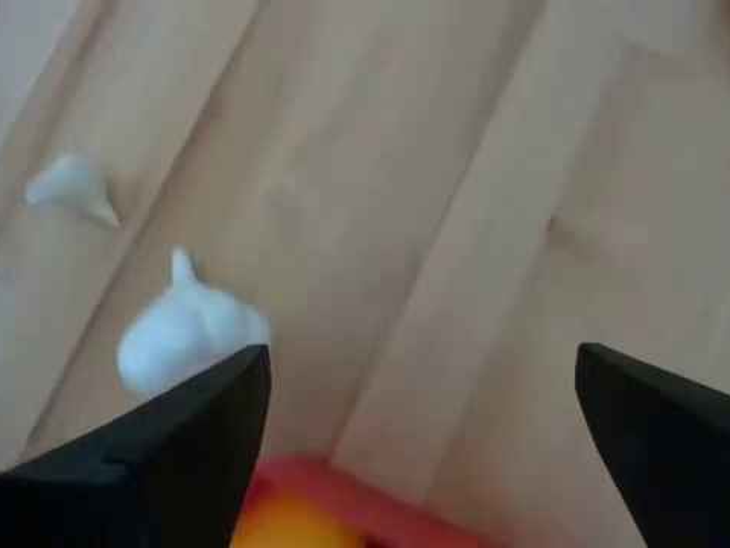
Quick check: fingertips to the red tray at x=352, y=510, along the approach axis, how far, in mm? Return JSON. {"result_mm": 42}
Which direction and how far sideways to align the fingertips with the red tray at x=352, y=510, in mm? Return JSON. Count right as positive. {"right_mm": -22}
